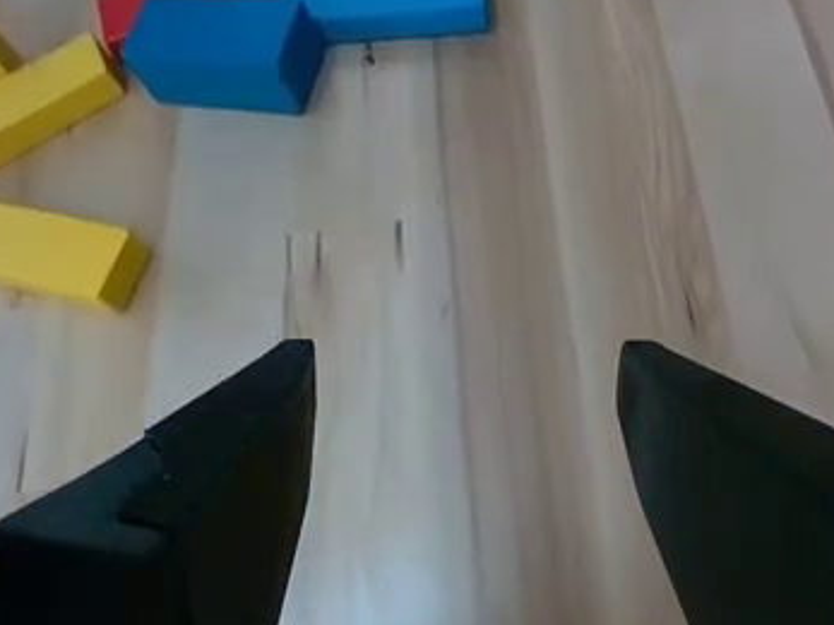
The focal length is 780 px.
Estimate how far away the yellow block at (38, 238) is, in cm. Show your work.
True size ≈ 2.7 cm
Endpoints: (28, 289), (44, 211)
Size in pixels = √((44 - 28)² + (289 - 211)²) = 80 px
Depth = focal length × true size / size in pixels = 780 × 2.7 / 80 = 26.3 cm
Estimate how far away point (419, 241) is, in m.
0.249
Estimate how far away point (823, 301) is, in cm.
21.6
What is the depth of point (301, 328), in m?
0.243
